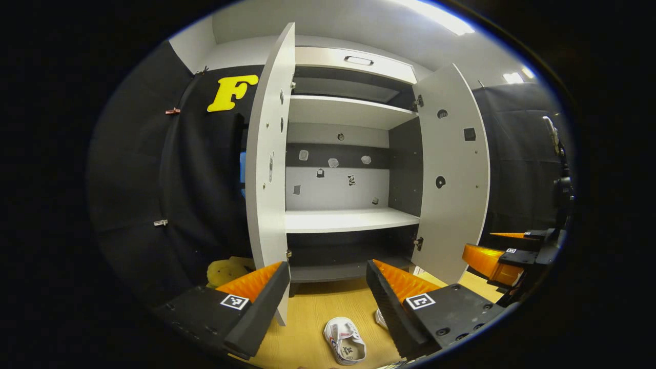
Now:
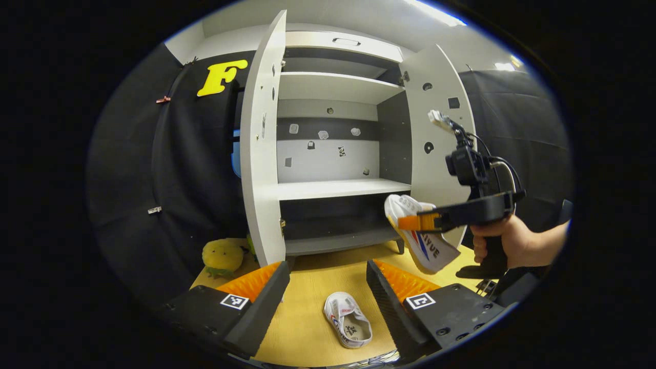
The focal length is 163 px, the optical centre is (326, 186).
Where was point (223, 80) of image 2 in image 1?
[233, 96]
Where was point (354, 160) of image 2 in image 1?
[363, 189]
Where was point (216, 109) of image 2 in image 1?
[225, 127]
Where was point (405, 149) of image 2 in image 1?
[416, 181]
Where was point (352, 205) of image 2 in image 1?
[359, 234]
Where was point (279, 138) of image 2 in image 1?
[287, 164]
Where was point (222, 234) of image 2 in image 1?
[226, 254]
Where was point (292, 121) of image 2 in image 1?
[302, 147]
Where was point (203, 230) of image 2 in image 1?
[208, 247]
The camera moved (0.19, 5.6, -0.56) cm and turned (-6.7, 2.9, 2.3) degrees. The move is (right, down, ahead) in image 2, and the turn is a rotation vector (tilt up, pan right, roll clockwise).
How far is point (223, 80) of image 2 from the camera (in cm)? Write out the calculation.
Match in image 1: (233, 96)
Lens distortion: too large to triangulate
Depth ≈ 61.3 cm
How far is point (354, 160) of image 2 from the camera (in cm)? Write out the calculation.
Match in image 1: (363, 189)
Lens distortion: small
Corrected for the turn = (363, 189) rotated by (6.7, -2.9, -2.3) degrees = (354, 169)
Shift in y = 169 − 160 = 9 px, too small to triangulate
Depth ≈ 75.3 cm
